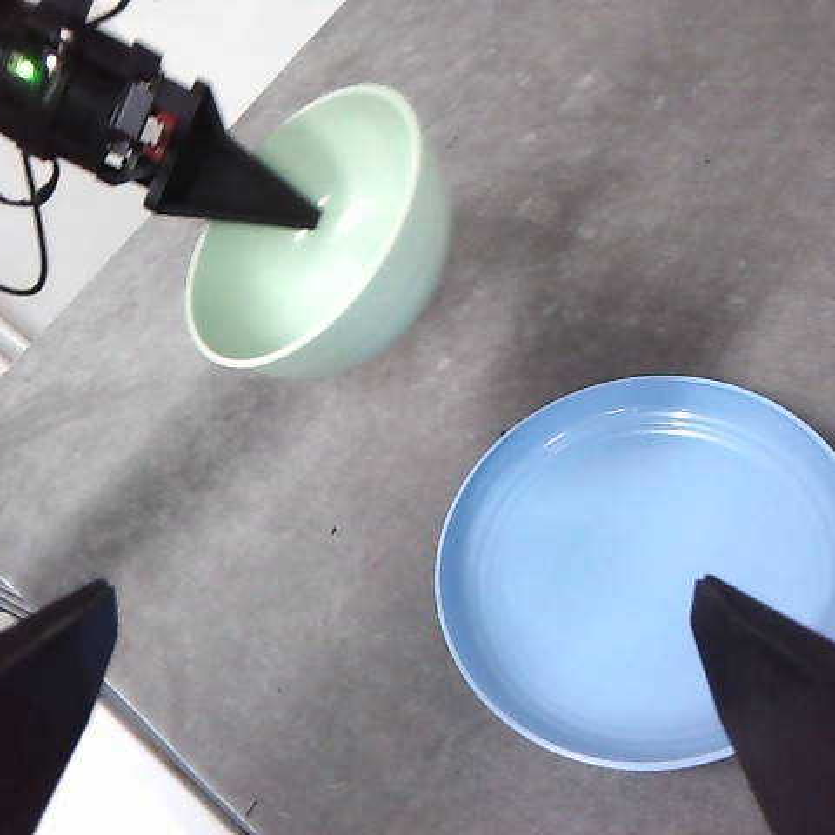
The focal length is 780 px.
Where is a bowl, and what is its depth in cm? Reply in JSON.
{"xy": [329, 246], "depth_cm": 41.9}
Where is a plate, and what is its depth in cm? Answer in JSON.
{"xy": [651, 567], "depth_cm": 38.0}
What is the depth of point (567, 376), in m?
0.47
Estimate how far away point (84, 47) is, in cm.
33.8
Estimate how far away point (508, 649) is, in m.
0.38
